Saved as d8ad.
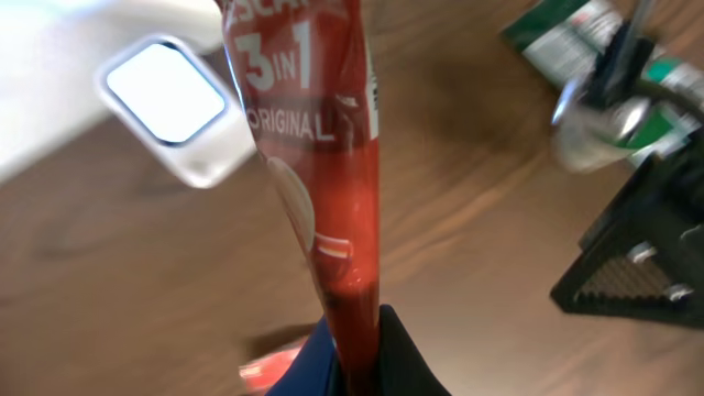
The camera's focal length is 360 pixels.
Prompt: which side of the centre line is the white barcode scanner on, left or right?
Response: Left.

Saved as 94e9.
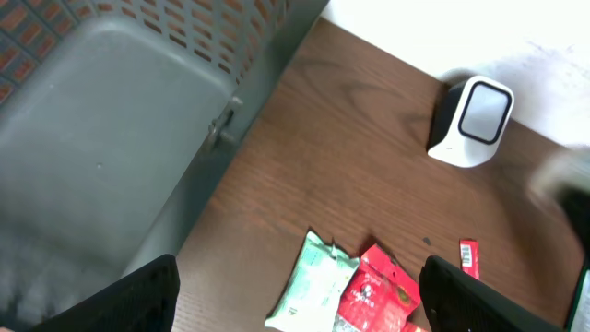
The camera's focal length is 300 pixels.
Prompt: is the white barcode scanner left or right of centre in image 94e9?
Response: Right.

